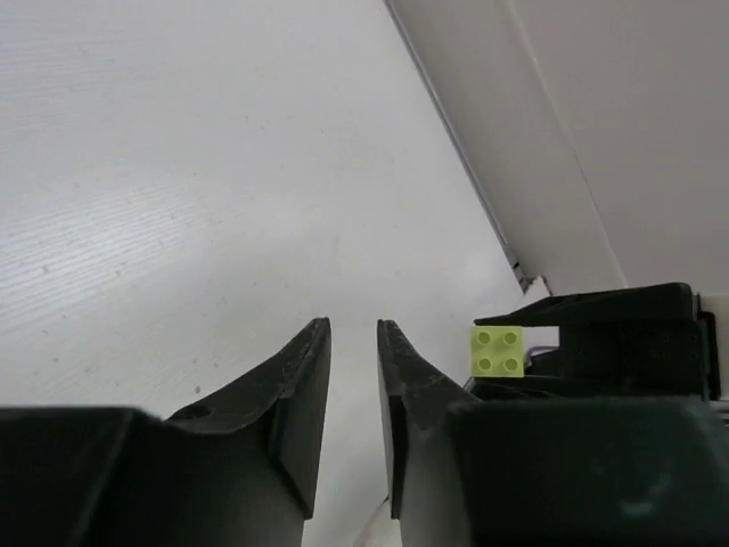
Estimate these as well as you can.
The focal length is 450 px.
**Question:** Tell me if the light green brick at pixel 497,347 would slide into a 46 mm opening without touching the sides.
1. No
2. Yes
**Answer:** 2

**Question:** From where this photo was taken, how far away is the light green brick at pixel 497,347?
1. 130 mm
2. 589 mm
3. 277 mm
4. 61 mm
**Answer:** 3

